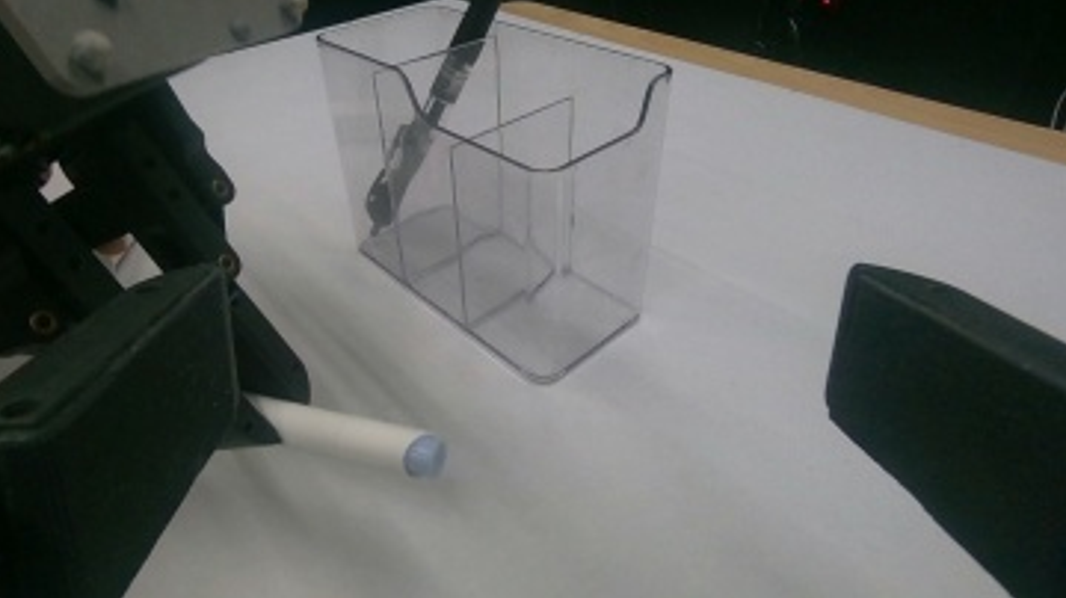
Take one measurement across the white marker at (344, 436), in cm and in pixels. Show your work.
Actual size ~ 5.2 cm
Edge pixels: (266, 419), (442, 458)
Size in the image = sqrt((442 - 266)**2 + (458 - 419)**2) = 180 px
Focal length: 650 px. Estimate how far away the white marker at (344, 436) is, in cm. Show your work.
Distance = focal length * actual size / size in the image = 650 * 5.2 / 180 = 18.8 cm
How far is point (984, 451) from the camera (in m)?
0.067
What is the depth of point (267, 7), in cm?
14.5
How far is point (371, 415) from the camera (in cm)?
22.4
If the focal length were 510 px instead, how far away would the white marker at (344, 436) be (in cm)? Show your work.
Distance = focal length * actual size / size in the image = 510 * 5.2 / 180 = 14.7 cm
